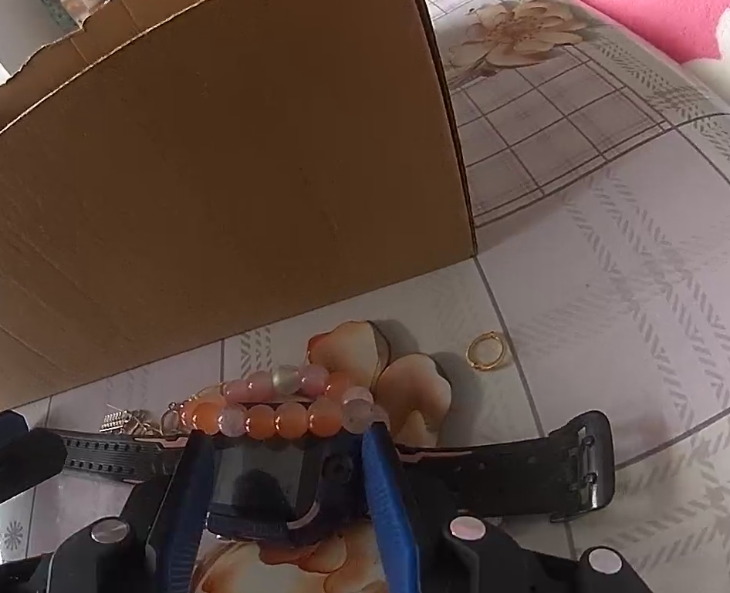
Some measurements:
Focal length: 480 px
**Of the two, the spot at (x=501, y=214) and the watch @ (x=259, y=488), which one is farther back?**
Looks like the spot at (x=501, y=214).

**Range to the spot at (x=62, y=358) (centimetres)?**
That's 16.5 cm.

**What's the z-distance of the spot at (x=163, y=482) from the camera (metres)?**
Depth: 0.087 m.

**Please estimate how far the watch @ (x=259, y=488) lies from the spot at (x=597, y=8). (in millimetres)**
I get 341 mm.

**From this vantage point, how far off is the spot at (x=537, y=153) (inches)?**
It's 7.1 in away.

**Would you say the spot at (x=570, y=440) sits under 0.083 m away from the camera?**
Nope

